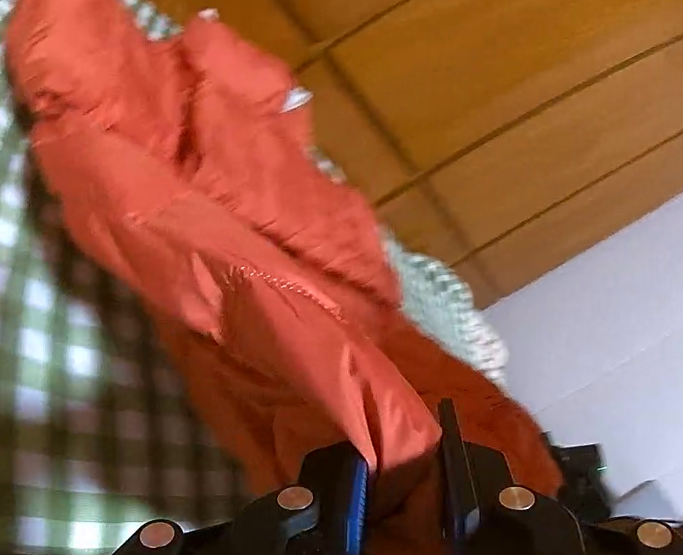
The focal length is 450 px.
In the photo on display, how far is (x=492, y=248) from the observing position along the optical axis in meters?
1.10

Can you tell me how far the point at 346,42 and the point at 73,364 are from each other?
56.0 cm

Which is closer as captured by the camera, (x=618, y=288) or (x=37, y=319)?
(x=37, y=319)

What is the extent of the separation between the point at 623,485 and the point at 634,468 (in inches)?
2.65

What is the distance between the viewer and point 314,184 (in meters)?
0.47

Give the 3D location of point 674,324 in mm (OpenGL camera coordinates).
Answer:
(1013, -134, -1099)

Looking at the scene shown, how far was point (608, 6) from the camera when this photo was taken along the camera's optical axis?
1.839ft

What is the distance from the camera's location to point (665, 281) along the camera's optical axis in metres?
1.12

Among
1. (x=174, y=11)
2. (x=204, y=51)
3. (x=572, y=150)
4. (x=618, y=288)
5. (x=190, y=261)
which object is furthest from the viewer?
(x=618, y=288)

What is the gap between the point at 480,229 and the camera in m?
1.02

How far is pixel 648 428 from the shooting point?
1.09m

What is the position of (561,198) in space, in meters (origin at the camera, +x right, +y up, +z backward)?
(0.531, 0.201, -0.995)

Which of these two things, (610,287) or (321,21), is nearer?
(321,21)

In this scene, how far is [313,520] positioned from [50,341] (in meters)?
0.17

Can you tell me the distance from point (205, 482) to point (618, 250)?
1364mm

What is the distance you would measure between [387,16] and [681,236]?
1.15m

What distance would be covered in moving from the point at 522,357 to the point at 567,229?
0.45 metres

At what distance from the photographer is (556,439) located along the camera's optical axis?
1243 mm

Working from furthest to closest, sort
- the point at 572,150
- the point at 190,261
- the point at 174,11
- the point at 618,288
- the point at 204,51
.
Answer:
the point at 618,288 > the point at 572,150 > the point at 174,11 > the point at 204,51 > the point at 190,261

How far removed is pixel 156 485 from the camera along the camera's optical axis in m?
0.20

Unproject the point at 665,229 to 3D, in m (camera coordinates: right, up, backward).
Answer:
(0.991, 0.163, -1.126)

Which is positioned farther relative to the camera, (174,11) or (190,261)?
(174,11)

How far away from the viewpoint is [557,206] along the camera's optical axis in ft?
3.33
